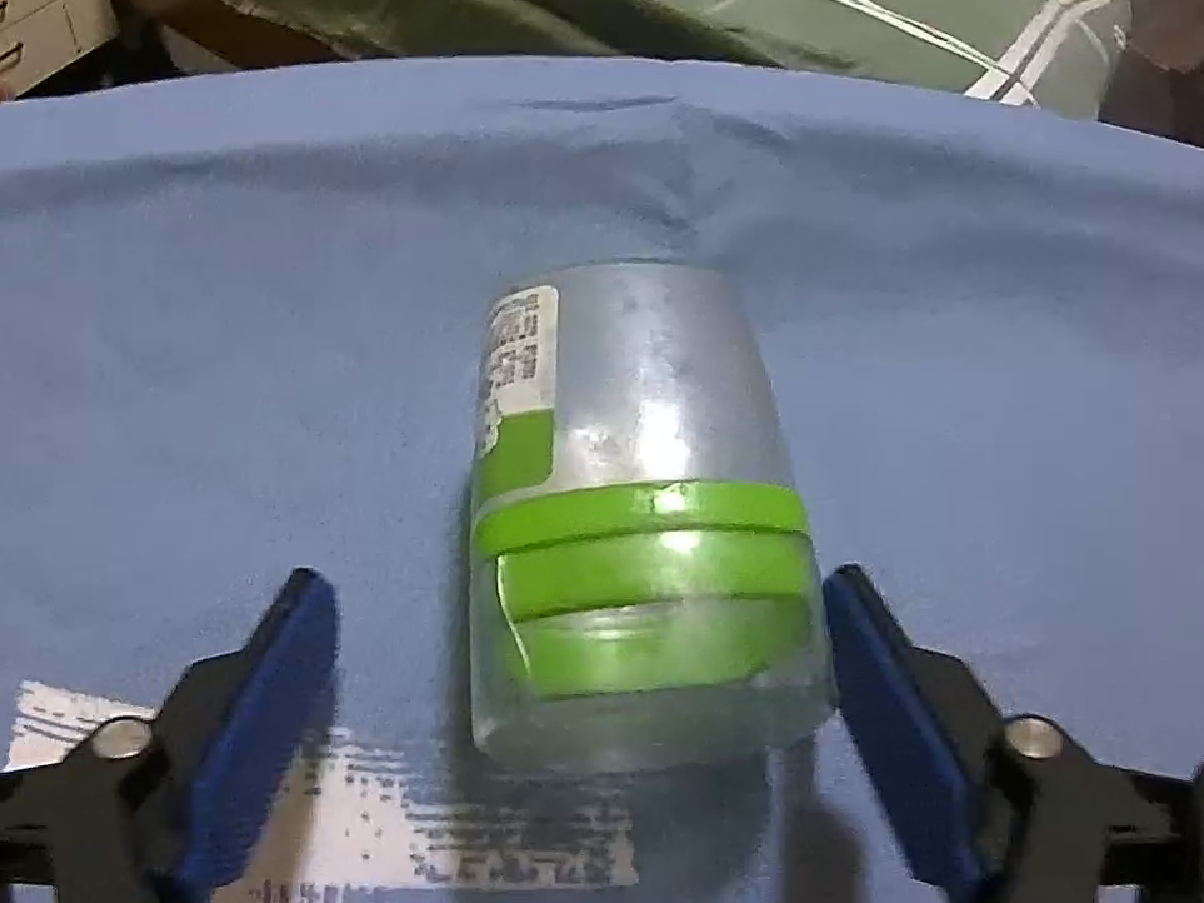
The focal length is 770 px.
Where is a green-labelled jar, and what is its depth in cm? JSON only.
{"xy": [645, 600], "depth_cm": 8.7}
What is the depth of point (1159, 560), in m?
0.14
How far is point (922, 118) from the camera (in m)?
0.19
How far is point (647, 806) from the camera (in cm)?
11.3
